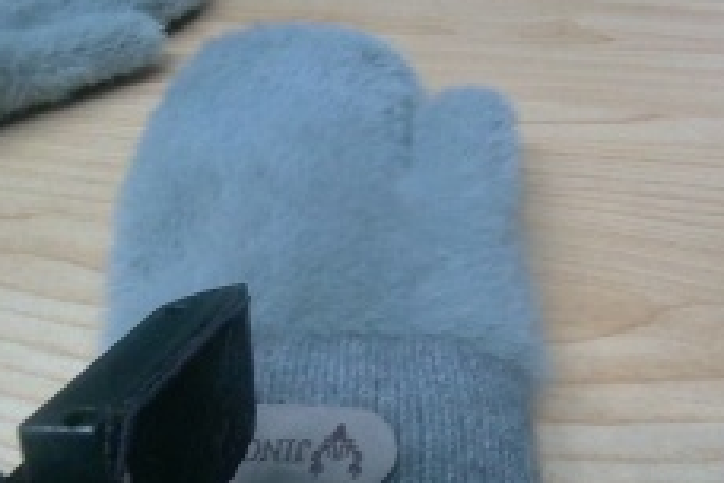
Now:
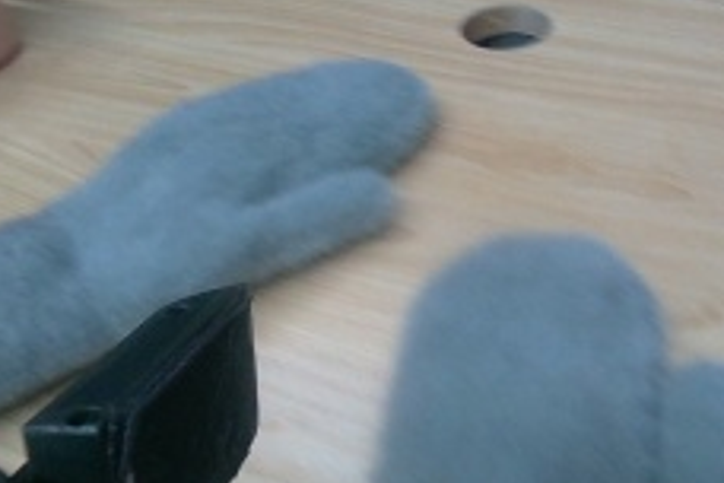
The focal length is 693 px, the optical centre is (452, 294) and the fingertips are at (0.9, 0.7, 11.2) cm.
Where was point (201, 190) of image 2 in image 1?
out of view
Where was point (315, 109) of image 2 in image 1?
out of view
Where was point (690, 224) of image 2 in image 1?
[453, 48]
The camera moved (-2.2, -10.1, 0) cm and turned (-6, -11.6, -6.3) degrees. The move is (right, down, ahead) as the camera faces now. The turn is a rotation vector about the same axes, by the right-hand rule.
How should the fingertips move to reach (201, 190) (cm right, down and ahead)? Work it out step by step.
In image 1: out of view, so can't triangulate
Depth by eye ~ 26.0 cm
Right of the camera = (x - centre x) * depth / focal length = (201 - 452) * 26.0 / 693 = -9.4 cm
Down from the camera = (y - centre y) * depth / focal length = (190 - 294) * 26.0 / 693 = -3.9 cm
From the fingertips = (right, down, depth) - fingertips = (-9.4, -3.9, 26.0) - (0.9, 0.7, 11.2) = (-10.3, -4.6, 14.8) cm
If I closed now, would that point be between the fingertips? no
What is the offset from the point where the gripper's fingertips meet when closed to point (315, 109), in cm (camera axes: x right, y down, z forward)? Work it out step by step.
In image 1: out of view, so can't triangulate
Depth by eye ~ 29.1 cm
Right of the camera = (x - centre x) * depth / focal length = (315 - 452) * 29.1 / 693 = -5.8 cm
Down from the camera = (y - centre y) * depth / focal length = (109 - 294) * 29.1 / 693 = -7.8 cm
From the fingertips = (right, down, depth) - fingertips = (-5.8, -7.8, 29.1) - (0.9, 0.7, 11.2) = (-6.7, -8.5, 17.9) cm
If I closed now, would that point be between the fingertips? no
